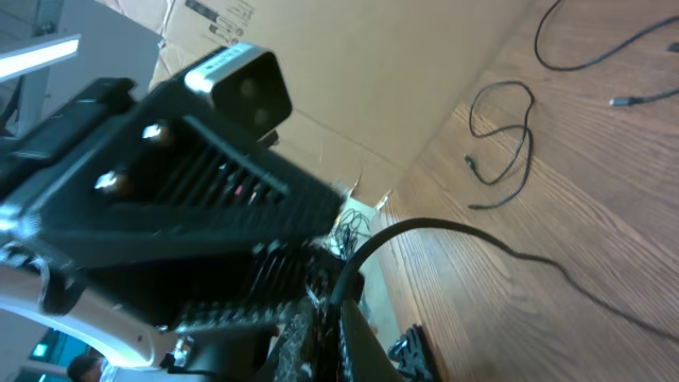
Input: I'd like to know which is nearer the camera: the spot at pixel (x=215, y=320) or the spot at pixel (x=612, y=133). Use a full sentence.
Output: Measured from the camera, the closer of the spot at pixel (x=215, y=320) and the spot at pixel (x=612, y=133) is the spot at pixel (x=215, y=320).
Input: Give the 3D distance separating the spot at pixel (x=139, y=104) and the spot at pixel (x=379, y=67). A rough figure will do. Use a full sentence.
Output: From the spot at pixel (x=139, y=104) to the spot at pixel (x=379, y=67) it is 31 in.
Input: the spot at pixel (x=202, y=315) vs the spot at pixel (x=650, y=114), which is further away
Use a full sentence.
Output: Of the spot at pixel (x=202, y=315) and the spot at pixel (x=650, y=114), the one with the larger depth is the spot at pixel (x=650, y=114).
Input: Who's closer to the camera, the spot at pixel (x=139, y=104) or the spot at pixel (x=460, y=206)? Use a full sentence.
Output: Depth-wise, of the spot at pixel (x=139, y=104) and the spot at pixel (x=460, y=206), the nearer is the spot at pixel (x=139, y=104).
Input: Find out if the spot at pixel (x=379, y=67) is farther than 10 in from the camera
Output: yes
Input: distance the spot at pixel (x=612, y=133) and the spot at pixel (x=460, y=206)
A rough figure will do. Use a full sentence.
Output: The vector from the spot at pixel (x=612, y=133) to the spot at pixel (x=460, y=206) has a length of 11 in.
